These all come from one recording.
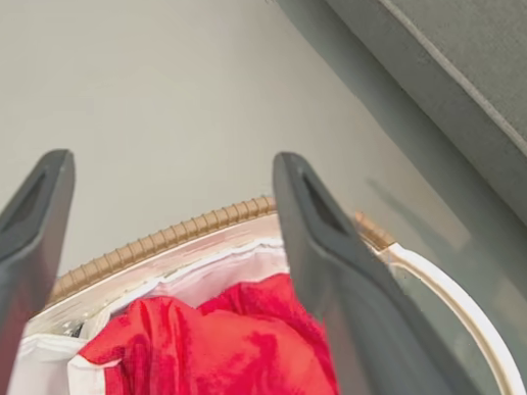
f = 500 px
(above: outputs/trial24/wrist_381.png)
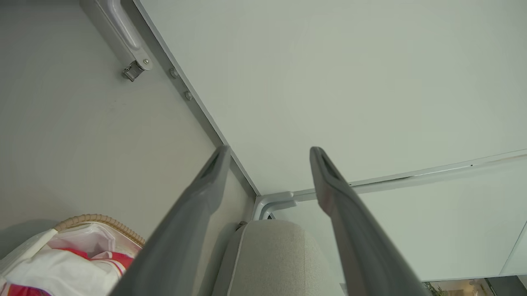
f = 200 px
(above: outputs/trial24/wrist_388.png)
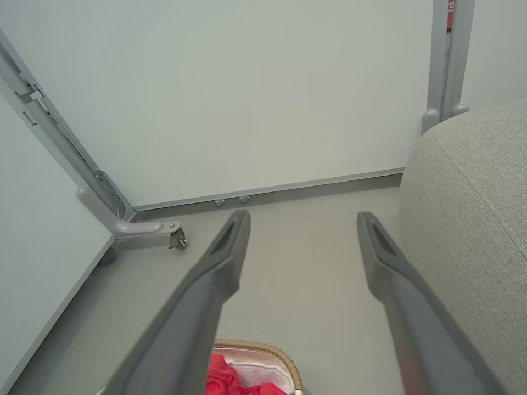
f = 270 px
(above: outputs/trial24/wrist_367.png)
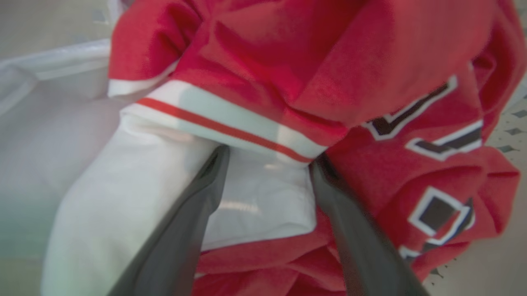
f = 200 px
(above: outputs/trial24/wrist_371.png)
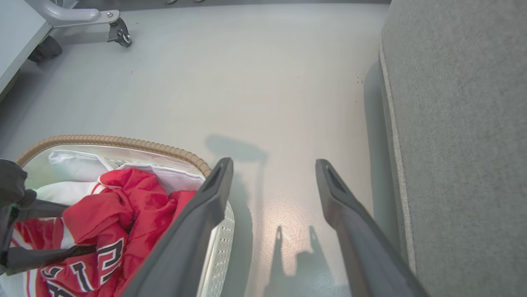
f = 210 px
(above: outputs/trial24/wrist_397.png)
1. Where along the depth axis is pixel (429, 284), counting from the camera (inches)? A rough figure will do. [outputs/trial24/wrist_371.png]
4 inches.
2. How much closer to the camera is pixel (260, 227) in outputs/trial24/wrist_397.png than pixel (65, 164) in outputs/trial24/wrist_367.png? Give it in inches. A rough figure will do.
18 inches.
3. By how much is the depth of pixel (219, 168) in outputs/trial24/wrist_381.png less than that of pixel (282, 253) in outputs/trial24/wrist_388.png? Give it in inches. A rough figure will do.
6 inches.
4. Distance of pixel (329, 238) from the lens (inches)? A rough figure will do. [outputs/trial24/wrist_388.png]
46 inches.
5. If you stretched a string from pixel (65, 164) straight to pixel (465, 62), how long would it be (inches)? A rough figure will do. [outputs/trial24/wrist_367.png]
41 inches.
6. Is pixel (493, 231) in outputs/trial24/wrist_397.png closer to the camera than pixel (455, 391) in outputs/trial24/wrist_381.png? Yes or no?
No.
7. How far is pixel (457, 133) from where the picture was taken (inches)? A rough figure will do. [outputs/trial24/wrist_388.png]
26 inches.
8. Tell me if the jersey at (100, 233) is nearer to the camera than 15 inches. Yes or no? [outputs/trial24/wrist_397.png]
Yes.
